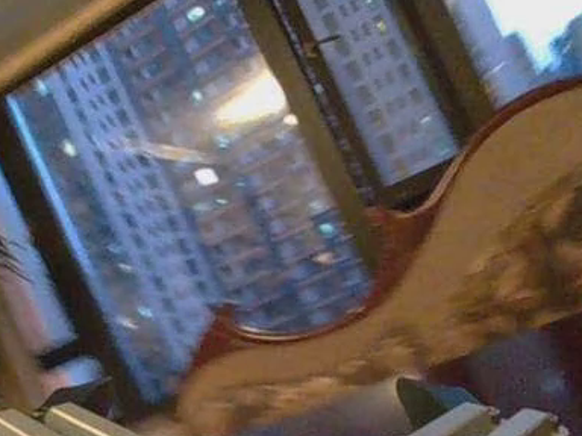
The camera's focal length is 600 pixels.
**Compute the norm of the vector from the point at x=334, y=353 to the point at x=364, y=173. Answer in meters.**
0.82

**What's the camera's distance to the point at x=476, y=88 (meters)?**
2.36

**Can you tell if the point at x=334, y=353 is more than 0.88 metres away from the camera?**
yes

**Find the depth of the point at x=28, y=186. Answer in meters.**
2.76

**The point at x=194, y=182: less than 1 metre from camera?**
no

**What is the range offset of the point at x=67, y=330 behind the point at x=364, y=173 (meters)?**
0.52

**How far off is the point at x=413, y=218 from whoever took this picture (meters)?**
1.70

